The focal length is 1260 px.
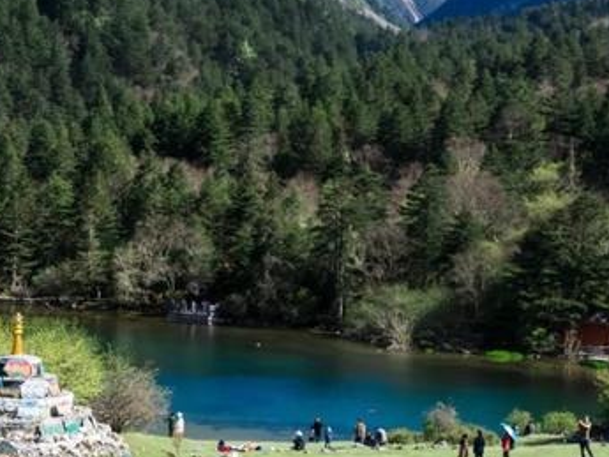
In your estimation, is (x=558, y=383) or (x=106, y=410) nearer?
(x=106, y=410)

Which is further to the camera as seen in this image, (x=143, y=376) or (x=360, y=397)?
(x=360, y=397)

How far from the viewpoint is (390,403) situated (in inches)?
2771

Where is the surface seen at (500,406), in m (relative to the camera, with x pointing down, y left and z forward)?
(9.68, -10.63, 68.78)

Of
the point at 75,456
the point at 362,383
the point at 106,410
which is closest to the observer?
the point at 75,456

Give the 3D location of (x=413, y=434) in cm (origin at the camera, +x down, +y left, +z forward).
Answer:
(898, -475, 5503)

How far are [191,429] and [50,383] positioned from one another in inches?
1132

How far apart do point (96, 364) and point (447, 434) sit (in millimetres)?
15112

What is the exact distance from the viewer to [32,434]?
3061 centimetres

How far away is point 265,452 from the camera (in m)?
45.6

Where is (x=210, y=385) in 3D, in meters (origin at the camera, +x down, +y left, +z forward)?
(9.24, 5.50, 74.23)

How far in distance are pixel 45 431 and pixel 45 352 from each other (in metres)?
15.0

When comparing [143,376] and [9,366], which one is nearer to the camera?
[9,366]

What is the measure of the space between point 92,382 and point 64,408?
15652 millimetres

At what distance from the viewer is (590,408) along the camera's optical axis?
67852 mm

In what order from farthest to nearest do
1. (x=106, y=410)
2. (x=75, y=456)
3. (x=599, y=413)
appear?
(x=599, y=413)
(x=106, y=410)
(x=75, y=456)

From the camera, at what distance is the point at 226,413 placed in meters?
65.4

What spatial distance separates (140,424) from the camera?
52474 mm

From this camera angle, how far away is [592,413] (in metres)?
65.2

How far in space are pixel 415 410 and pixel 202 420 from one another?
1231 cm

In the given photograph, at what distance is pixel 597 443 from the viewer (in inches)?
1909

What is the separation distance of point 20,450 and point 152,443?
12533 mm

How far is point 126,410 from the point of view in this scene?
5133cm
